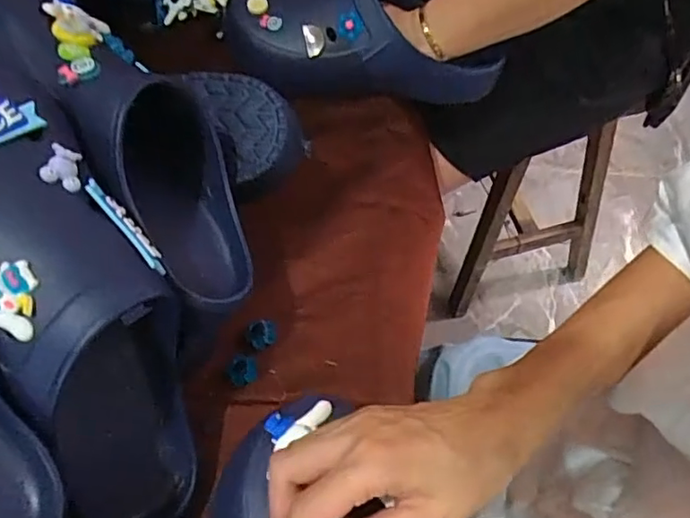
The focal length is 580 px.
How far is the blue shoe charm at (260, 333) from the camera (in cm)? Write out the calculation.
Endpoints: (261, 319), (261, 351)
Actual span ≈ 2.5 cm
Span in pixels = 351 − 319 = 32 px
Distance = focal length × actual span ÷ span in pixels = 580 × 2.5 ÷ 32 = 45.3 cm
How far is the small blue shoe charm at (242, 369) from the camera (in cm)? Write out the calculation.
Endpoints: (241, 354), (241, 387)
Actual span ≈ 2.6 cm
Span in pixels = 387 − 354 = 33 px
Distance = focal length × actual span ÷ span in pixels = 580 × 2.6 ÷ 33 = 45.7 cm
